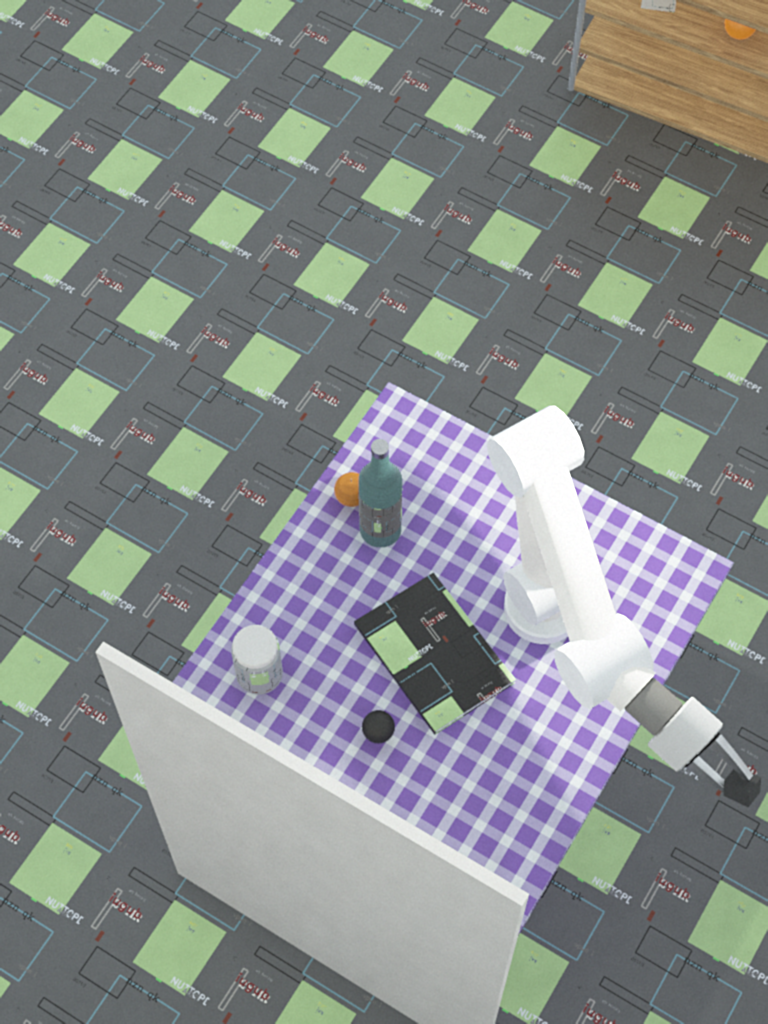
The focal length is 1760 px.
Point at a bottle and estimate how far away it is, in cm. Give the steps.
Pixel: (380, 498)
Edge pixels: (359, 493), (401, 493)
Apparent size = 401 − 359 = 42 px
Actual size ≈ 7.2 cm
Distance = focal length × actual size ÷ apparent size = 1760 × 7.2 ÷ 42 = 301.7 cm
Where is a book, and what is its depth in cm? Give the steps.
Pixel: (434, 653)
Edge pixels: (394, 596), (475, 708)
Apparent size = √((475 − 394)² + (708 − 596)²) = 138 px
Actual size ≈ 25.0 cm
Distance = focal length × actual size ÷ apparent size = 1760 × 25.0 ÷ 138 = 318.8 cm
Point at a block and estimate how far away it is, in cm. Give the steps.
Pixel: (741, 788)
Edge pixels: (726, 778), (758, 794)
Apparent size = √((758 − 726)² + (794 − 778)²) = 36 px
Actual size ≈ 5.5 cm
Distance = focal length × actual size ÷ apparent size = 1760 × 5.5 ÷ 36 = 268.9 cm
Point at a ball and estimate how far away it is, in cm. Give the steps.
Pixel: (378, 726)
Edge pixels: (378, 710), (378, 743)
Apparent size = 743 − 710 = 33 px
Actual size ≈ 5.5 cm
Distance = focal length × actual size ÷ apparent size = 1760 × 5.5 ÷ 33 = 293.3 cm
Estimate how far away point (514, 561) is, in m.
3.163
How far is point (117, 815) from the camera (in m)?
3.812
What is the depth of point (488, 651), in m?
3.064
